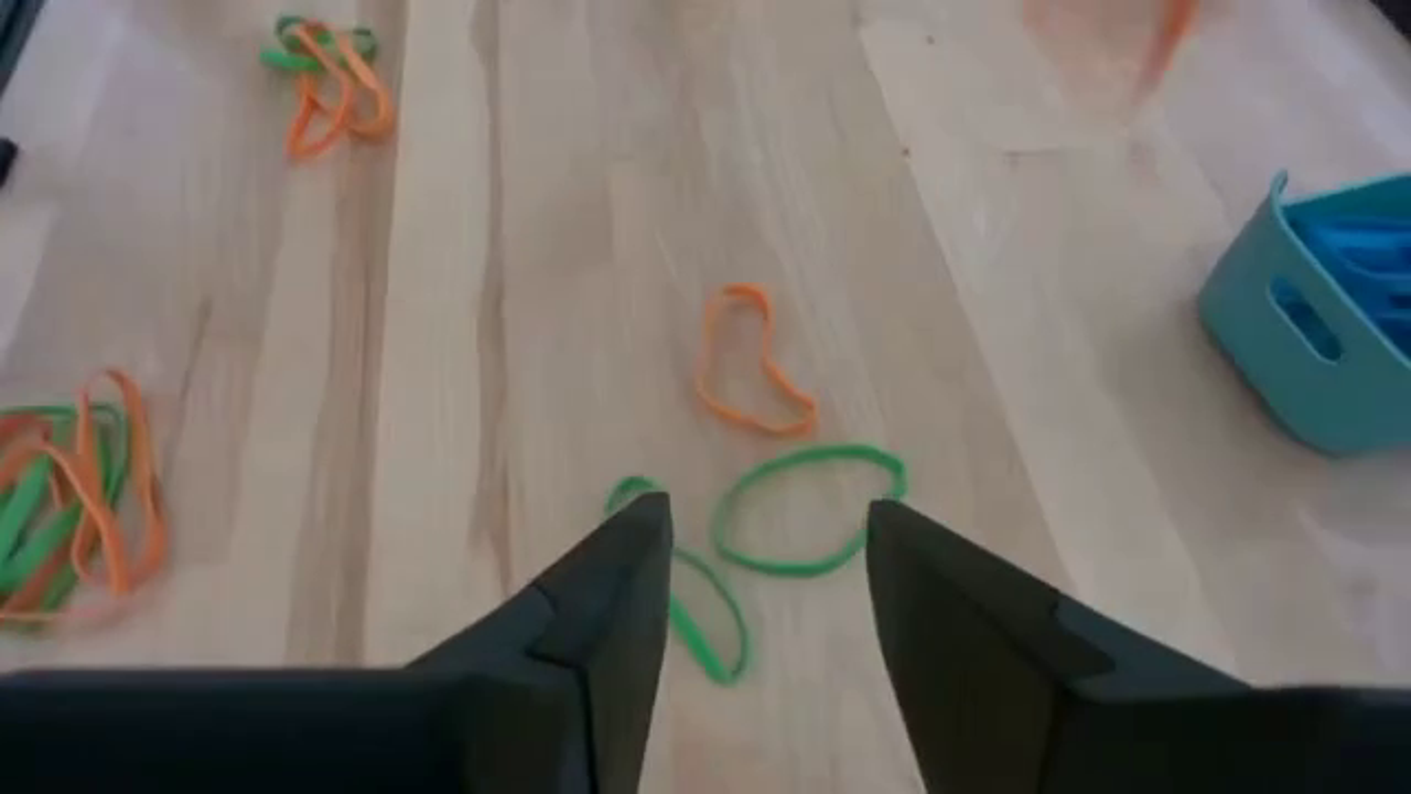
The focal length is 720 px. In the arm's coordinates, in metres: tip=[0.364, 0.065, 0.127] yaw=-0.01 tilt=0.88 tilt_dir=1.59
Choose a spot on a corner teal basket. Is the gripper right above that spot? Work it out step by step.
Corner teal basket: at (1326, 367)
Spot straight below the gripper: (755, 666)
Error right in the image ≈ 0.196 m
Error up in the image ≈ 0.091 m
Image right, in the arm's axes = (cos(yaw), sin(yaw)) = (cos(-0.01), sin(-0.01)) = (1.000, -0.010)
Image up, in the arm's axes = (-sin(yaw), cos(yaw)) = (0.010, 1.000)
Move = error right × image right + error up × image up = 0.196 × (1.000, -0.010) + 0.091 × (0.010, 1.000) = (0.197, 0.089) m
Goal = tip + move = (0.364, 0.065) + (0.197, 0.089) = (0.561, 0.154) m
Distance to move = √(0.197² + 0.089²) = 0.216 m
Lined up (within 0.02 m)? 0.216 ≥ 0.02, so no
